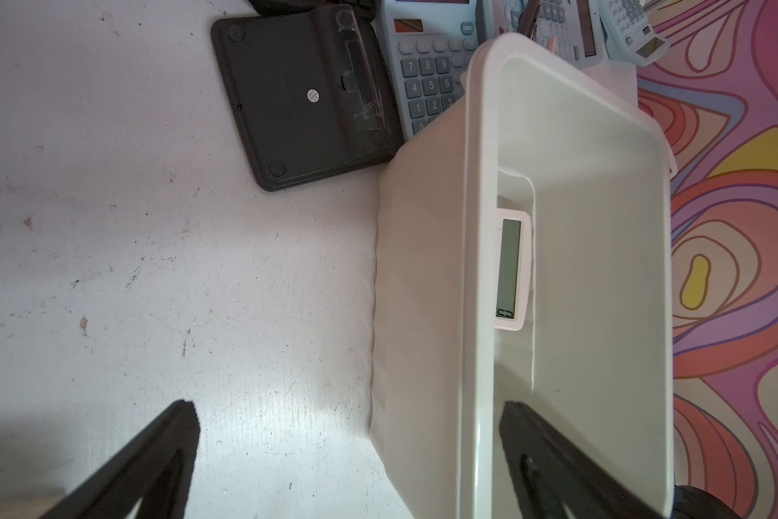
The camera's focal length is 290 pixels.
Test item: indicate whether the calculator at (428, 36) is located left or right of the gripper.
Right

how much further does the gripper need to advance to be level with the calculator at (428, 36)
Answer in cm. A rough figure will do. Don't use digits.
Twenty-seven centimetres

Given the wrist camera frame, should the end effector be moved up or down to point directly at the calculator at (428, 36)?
Up

